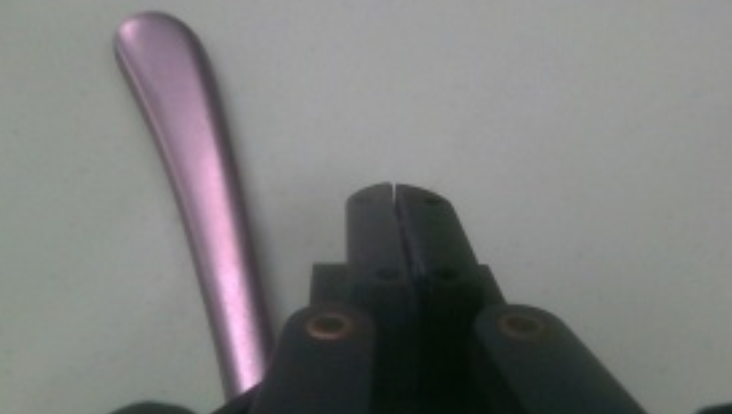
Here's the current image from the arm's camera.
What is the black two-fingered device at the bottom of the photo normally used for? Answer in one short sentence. It is used for grasping and moving objects.
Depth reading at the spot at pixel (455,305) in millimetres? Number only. 78
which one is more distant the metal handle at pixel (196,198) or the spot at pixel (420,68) spot at pixel (420,68)
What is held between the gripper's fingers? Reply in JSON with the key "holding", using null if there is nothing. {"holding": null}
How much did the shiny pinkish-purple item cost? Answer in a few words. Can't tell from the photo.
